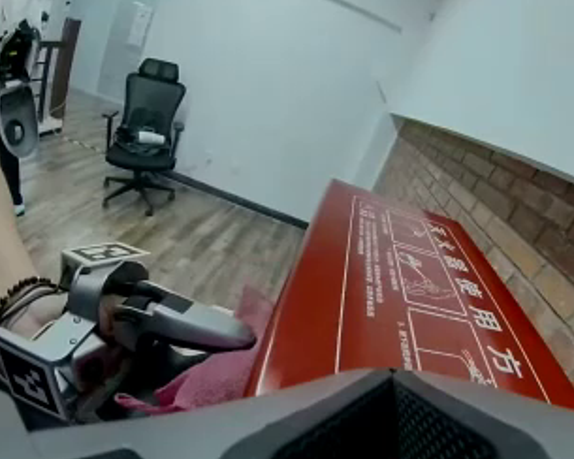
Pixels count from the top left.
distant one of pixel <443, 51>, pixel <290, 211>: pixel <290, 211>
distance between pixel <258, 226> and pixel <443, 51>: 2169 millimetres
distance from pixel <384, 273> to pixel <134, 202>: 2847 millimetres
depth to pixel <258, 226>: 2860 millimetres
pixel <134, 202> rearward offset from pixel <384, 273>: 2437 millimetres
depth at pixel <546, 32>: 344 millimetres
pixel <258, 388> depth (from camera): 122 millimetres
